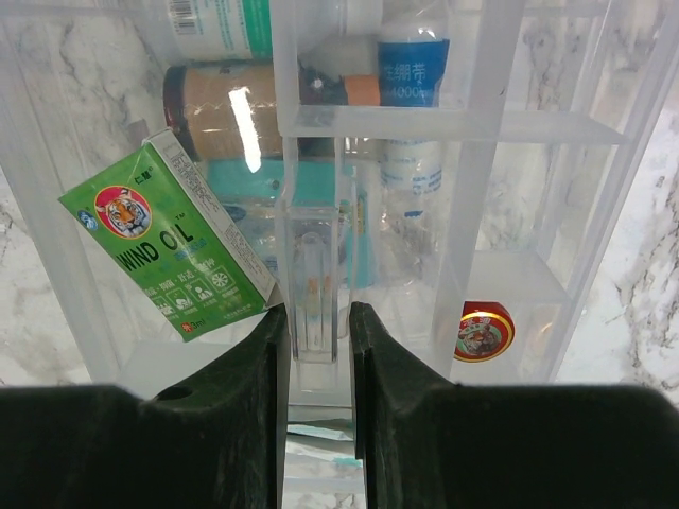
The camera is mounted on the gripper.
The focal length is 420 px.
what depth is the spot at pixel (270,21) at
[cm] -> 17.0 cm
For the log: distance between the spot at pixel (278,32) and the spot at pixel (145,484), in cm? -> 17.5 cm
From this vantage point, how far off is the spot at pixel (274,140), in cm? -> 19.7 cm
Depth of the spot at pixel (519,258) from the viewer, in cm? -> 28.9 cm
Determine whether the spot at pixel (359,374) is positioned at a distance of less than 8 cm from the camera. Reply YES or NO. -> NO
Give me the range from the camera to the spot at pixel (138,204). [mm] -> 110 mm
